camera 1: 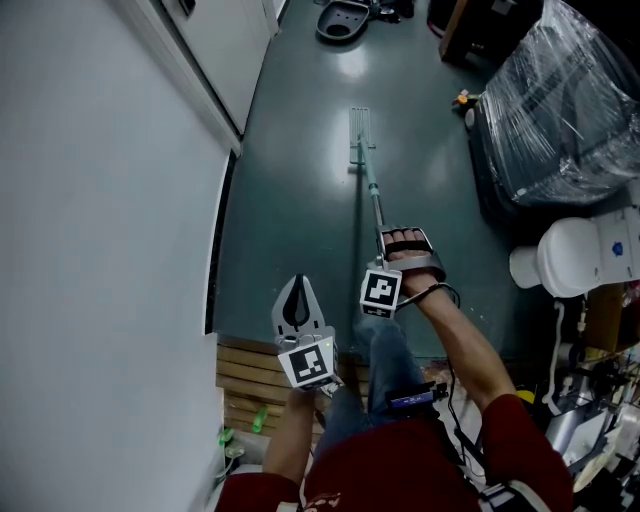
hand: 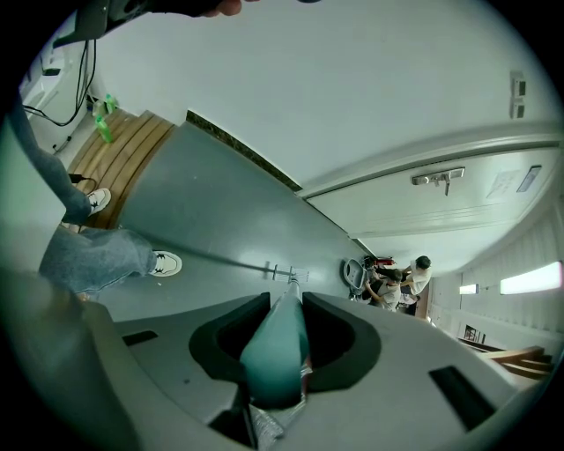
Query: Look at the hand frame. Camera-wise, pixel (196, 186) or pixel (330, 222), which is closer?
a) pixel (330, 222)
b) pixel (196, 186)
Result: b)
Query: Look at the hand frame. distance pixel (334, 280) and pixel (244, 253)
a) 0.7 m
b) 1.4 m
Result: b)
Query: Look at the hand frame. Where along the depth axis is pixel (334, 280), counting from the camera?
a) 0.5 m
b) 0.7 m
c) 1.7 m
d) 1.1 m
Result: c)
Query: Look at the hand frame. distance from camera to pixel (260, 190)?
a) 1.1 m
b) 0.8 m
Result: a)
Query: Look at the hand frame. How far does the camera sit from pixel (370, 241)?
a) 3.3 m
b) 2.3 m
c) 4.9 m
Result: b)
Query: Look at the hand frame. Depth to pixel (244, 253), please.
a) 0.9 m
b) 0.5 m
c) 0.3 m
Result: a)
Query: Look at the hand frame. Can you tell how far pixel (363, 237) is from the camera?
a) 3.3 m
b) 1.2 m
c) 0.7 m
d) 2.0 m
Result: d)
